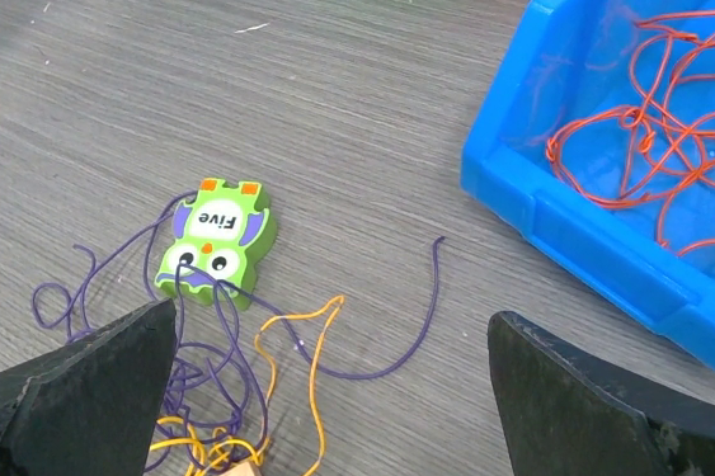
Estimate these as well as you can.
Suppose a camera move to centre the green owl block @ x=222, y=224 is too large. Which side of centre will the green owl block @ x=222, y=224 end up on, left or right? right
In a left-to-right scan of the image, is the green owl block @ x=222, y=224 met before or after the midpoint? before
